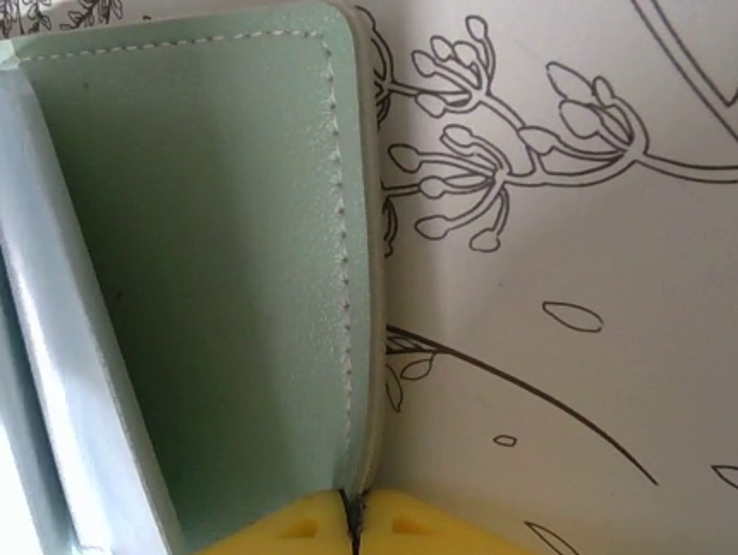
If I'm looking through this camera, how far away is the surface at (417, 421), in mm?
92 millimetres
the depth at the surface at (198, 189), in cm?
9.3 centimetres
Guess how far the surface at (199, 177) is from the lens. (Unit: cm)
9.3 centimetres
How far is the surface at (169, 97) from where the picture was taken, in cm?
9.1 centimetres
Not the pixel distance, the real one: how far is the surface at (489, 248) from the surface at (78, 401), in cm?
7.1 centimetres
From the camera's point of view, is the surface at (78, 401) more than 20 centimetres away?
no
